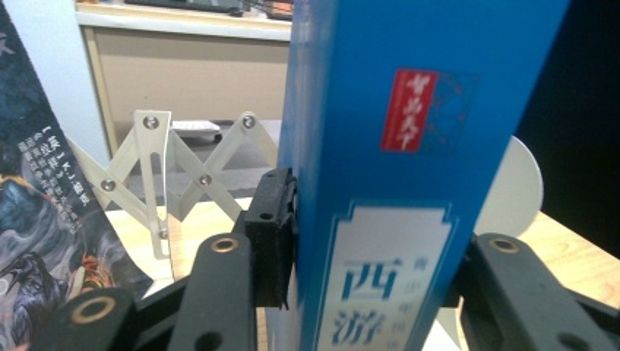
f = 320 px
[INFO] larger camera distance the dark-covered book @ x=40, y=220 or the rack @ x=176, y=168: the rack
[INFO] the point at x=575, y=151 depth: 0.821 m
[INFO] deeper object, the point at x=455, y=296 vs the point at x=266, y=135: the point at x=266, y=135
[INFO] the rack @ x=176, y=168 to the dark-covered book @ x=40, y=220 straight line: 0.091 m
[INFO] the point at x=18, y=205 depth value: 0.161 m
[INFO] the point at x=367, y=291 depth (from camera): 0.069 m
